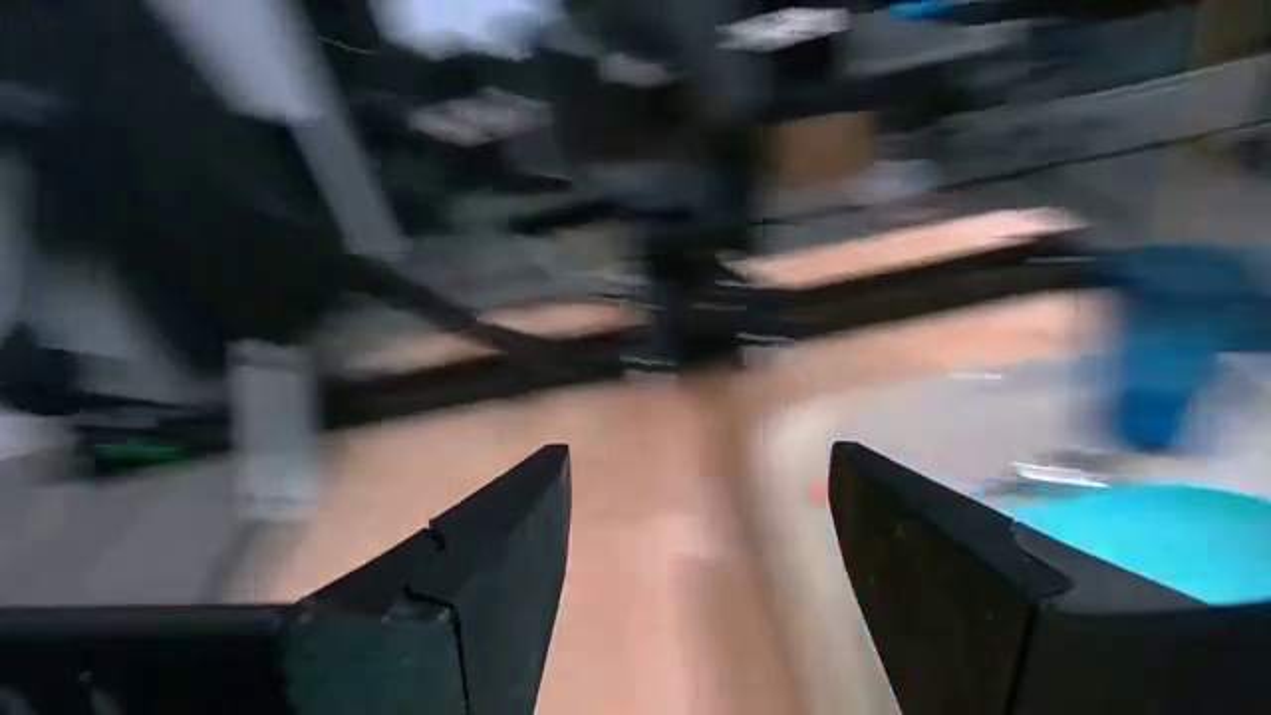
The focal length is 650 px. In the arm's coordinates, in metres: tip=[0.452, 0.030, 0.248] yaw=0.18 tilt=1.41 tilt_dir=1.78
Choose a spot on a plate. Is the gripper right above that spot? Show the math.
Plate: pixel (1142, 535)
Where the gripper would land: below the image
Error right in the image ≈ 0.217 m
Error up in the image ≈ 0.163 m
Image right, in the arm's axes = (cos(yaw), sin(yaw)) = (cos(0.18), sin(0.18)) = (0.984, 0.179)
Image up, in the arm's axes = (-sin(yaw), cos(yaw)) = (-0.179, 0.984)
Move = error right × image right + error up × image up = 0.217 × (0.984, 0.179) + 0.163 × (-0.179, 0.984) = (0.184, 0.199) m
Target = tip + move = (0.452, 0.030) + (0.184, 0.199) = (0.636, 0.229) m
Distance to move = √(0.184² + 0.199²) = 0.271 m
Lined up (within 0.02 m)? 0.271 ≥ 0.02, so no
